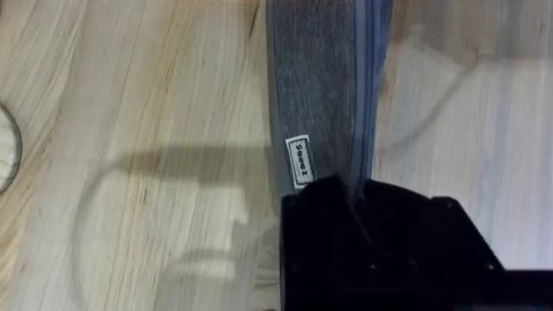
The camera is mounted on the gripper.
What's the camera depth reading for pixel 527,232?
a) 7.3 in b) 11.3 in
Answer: b
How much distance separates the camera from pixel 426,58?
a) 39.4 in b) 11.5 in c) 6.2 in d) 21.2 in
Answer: b
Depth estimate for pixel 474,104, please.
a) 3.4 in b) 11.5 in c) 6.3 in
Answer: b
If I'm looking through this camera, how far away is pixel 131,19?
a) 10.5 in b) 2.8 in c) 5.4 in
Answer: a
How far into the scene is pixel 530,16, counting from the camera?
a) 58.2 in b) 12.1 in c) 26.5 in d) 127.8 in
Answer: b
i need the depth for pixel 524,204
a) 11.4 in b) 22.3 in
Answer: a
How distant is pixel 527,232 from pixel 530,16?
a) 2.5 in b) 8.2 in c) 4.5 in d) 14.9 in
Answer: b
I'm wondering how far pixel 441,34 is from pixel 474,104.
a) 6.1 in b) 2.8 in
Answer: b
